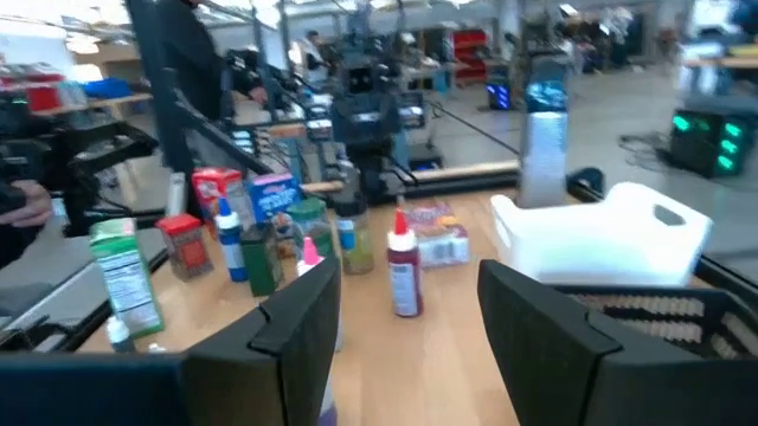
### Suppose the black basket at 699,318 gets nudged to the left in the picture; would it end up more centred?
Yes.

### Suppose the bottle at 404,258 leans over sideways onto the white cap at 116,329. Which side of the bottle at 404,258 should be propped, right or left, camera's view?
Left.

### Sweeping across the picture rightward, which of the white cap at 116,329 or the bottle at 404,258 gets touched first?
The white cap.

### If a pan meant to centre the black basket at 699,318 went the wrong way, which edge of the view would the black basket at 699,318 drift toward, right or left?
Right.

